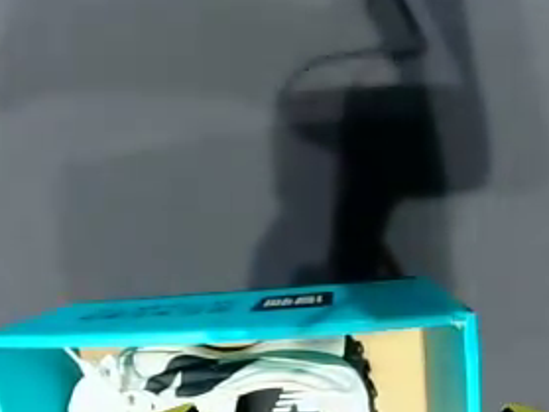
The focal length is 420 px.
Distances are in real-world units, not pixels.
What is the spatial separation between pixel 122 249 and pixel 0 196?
0.200 metres

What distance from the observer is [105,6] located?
417 mm

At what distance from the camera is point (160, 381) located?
31.3cm

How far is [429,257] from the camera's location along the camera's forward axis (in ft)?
1.133

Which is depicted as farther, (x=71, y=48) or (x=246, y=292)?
(x=71, y=48)

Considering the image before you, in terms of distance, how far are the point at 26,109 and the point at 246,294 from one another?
1.142 feet

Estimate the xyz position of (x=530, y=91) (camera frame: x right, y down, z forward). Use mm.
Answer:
(239, -118, 336)

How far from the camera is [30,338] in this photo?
255mm

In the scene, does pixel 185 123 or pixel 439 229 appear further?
pixel 185 123

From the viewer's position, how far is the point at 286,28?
1.241ft

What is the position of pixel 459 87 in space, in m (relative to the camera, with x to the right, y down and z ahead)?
(0.166, -0.114, 0.348)

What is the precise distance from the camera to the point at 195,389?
0.957 ft

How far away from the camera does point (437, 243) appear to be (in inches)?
13.56

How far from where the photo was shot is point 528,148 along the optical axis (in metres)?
0.334

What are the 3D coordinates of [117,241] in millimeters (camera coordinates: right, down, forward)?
(-159, 32, 397)

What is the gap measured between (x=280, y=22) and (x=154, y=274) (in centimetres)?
26.9

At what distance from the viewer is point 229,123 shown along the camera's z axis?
1.253 feet

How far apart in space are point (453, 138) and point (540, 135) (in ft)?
0.294

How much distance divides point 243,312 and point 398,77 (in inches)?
9.68

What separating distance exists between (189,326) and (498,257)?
27.0 cm

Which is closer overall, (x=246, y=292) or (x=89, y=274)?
(x=246, y=292)
